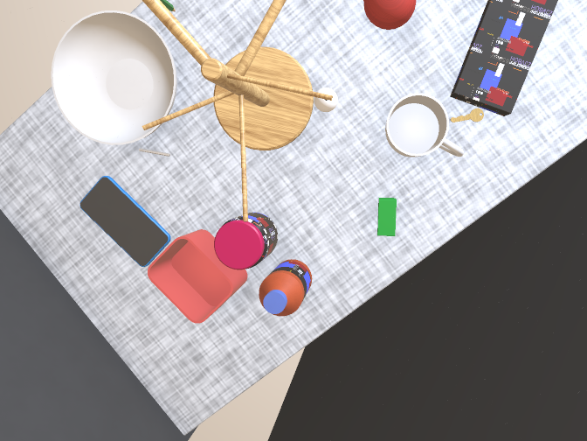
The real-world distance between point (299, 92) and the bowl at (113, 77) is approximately 0.409m.
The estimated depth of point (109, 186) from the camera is 0.798m.
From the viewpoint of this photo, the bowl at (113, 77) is 0.780m away.
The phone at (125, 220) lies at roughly 0.800m from the camera.
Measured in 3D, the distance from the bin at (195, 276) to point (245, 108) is 0.284m.
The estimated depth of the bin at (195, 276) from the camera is 0.795m.
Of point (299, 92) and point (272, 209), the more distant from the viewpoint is point (272, 209).
